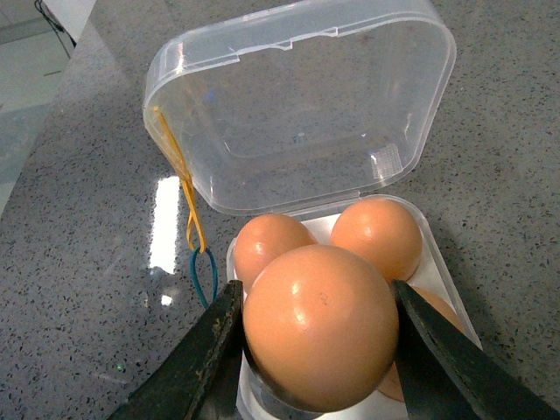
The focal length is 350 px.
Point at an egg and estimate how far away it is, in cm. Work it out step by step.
Pixel: (321, 317)
Endpoints: (289, 251), (354, 403)
Apparent size = sqrt((354 - 289)^2 + (403 - 251)^2) = 165 px
True size: about 3.9 cm
Depth = focal length * true size / apparent size = 350 * 3.9 / 165 = 8.3 cm
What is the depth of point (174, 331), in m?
0.20
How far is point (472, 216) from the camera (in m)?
0.20
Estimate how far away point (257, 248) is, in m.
0.15
